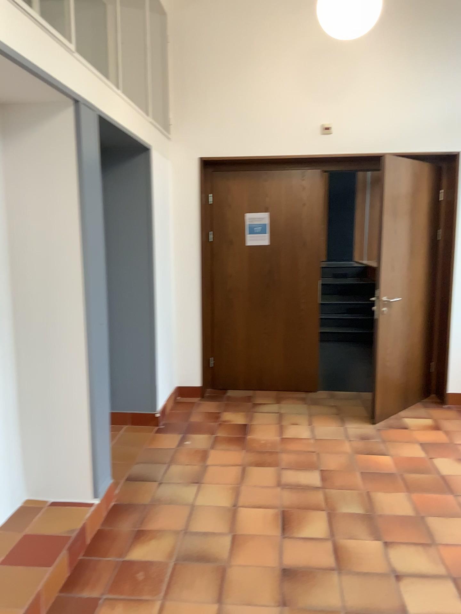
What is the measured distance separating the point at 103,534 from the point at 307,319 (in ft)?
9.32

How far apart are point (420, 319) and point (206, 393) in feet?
6.74

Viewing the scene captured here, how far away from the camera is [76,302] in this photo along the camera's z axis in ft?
8.49

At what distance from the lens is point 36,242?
2.58 metres

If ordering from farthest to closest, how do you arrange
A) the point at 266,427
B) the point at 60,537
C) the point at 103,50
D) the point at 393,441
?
the point at 103,50, the point at 266,427, the point at 393,441, the point at 60,537

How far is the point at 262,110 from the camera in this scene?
4402 mm

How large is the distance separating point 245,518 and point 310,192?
118 inches

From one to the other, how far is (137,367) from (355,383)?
7.09ft

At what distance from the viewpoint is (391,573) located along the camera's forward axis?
7.54 ft

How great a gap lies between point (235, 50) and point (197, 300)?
2196 millimetres

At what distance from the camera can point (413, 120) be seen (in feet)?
14.1

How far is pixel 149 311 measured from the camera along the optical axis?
159 inches

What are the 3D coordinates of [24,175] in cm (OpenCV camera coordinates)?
(-102, -62, 252)

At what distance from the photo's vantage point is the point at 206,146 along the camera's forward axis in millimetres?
4469

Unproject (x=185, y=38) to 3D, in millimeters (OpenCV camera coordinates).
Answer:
(-383, -2250, 4383)

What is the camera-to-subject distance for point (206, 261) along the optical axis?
4852 mm

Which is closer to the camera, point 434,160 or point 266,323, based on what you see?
point 434,160

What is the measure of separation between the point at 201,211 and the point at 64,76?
255cm

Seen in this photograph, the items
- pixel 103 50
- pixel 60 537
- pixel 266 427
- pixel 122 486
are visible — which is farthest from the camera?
pixel 103 50

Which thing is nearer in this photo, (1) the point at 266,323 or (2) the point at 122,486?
(2) the point at 122,486

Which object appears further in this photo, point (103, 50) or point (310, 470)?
point (103, 50)

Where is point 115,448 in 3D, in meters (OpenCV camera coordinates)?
(-0.80, 1.04, 3.58)

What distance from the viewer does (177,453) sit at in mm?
3549
